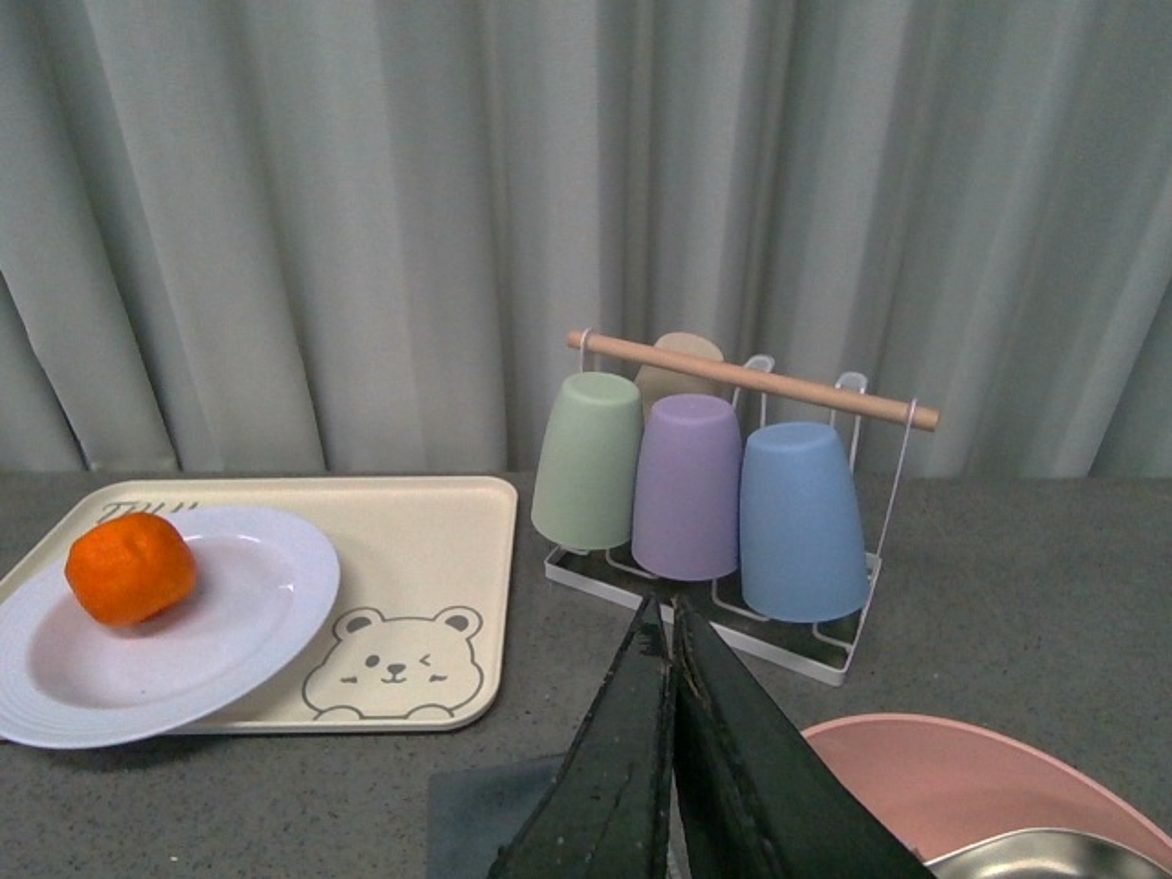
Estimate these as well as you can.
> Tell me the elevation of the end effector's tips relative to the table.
~29.9 centimeters
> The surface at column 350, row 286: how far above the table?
~18.8 centimeters
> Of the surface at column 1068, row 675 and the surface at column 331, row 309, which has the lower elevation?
the surface at column 1068, row 675
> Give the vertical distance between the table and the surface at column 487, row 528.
~0.0 centimeters
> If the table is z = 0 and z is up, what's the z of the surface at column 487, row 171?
~27.4 centimeters
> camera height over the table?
~36.8 centimeters
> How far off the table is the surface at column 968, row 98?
~32.8 centimeters
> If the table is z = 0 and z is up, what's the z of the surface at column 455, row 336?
~14.1 centimeters
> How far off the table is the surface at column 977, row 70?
~34.7 centimeters
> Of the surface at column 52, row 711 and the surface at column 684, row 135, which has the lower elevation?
the surface at column 52, row 711
